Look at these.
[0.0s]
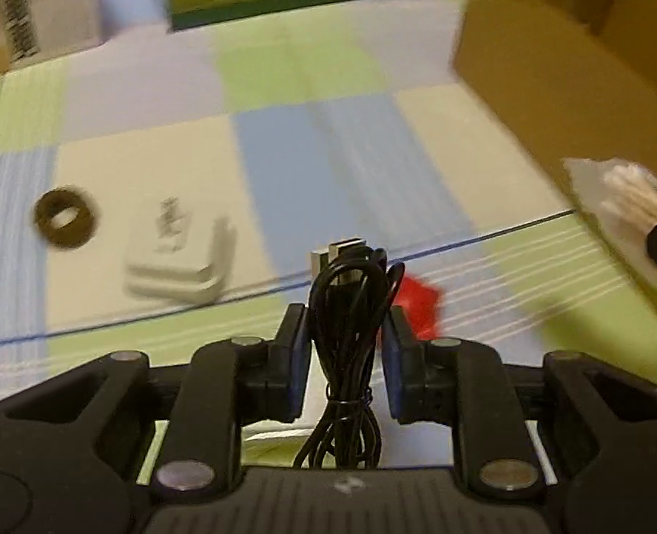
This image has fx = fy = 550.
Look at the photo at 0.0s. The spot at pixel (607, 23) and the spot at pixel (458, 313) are 42.1 centimeters apart.
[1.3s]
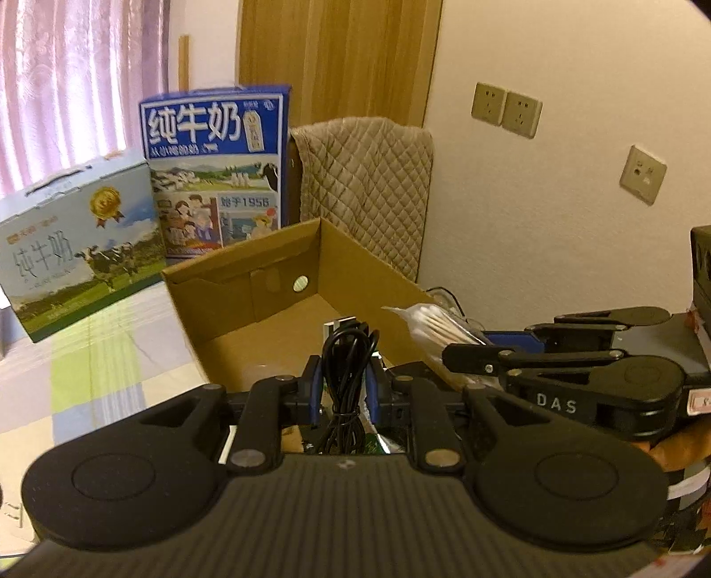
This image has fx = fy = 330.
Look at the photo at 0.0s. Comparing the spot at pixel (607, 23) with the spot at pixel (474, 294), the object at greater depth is the spot at pixel (607, 23).
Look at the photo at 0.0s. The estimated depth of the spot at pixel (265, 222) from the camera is 37.6 centimeters.
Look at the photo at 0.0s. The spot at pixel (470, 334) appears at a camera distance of 33.5 centimeters.
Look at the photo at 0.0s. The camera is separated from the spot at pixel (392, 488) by 6.3 centimeters.
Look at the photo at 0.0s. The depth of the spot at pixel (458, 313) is 34.5 centimeters.
